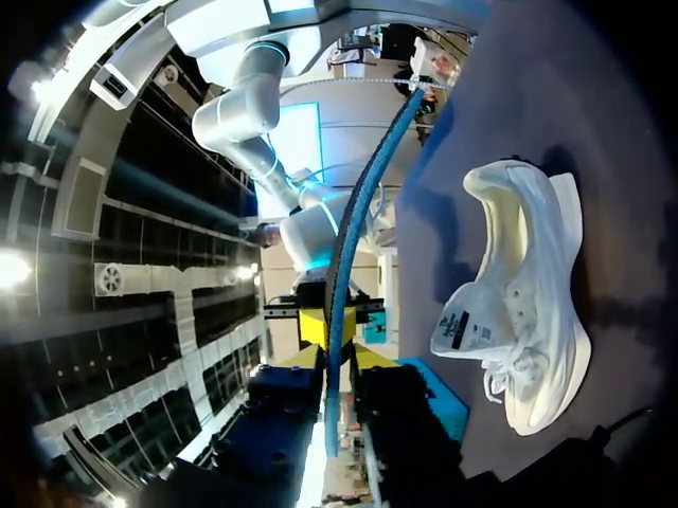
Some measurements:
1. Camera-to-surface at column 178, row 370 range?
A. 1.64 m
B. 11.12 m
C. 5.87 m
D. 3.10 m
D.
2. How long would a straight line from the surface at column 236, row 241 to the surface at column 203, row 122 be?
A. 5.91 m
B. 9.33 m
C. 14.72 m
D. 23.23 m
A.
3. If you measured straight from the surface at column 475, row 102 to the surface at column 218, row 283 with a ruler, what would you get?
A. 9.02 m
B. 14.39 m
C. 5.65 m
C.
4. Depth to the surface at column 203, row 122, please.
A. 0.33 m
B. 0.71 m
A.
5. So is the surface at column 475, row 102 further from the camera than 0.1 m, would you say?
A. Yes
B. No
A.
